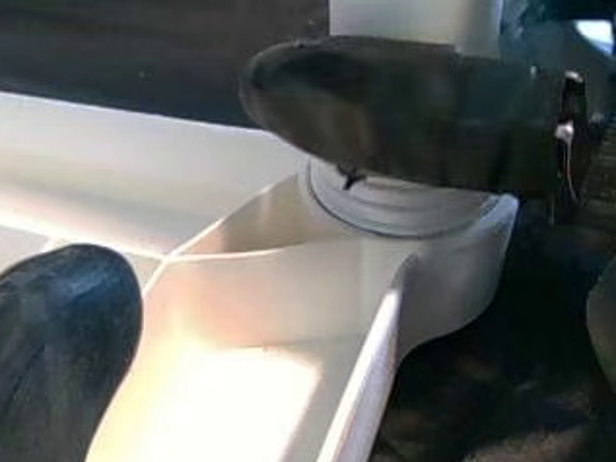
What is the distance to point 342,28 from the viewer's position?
0.145 meters

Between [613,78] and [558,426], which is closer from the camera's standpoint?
[613,78]

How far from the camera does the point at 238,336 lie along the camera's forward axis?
175 millimetres

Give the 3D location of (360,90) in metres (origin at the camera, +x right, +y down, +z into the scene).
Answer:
(0.009, -0.024, 0.131)

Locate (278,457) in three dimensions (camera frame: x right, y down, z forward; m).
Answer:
(-0.006, 0.044, 0.154)

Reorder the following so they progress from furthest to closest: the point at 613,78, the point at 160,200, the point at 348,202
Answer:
the point at 160,200 > the point at 348,202 > the point at 613,78

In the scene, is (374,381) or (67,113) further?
(67,113)

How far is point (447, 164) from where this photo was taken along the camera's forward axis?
13.1 cm

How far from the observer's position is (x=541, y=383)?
0.575ft

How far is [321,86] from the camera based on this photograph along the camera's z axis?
0.133 metres

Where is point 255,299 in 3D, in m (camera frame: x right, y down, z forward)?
(-0.011, 0.015, 0.170)

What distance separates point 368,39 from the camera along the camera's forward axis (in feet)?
0.445

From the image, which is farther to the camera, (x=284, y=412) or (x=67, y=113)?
(x=67, y=113)

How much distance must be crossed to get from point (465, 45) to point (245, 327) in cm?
7.6

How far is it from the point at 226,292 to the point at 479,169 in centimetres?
6.5

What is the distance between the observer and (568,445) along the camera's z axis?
16.4cm

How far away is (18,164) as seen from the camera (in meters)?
0.219

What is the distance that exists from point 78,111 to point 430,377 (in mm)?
113

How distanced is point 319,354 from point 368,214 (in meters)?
0.033

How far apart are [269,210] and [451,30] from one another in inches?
2.32

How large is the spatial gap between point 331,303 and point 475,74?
0.063 meters

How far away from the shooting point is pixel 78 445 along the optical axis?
8.4 cm

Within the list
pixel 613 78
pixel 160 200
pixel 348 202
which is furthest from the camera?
pixel 160 200
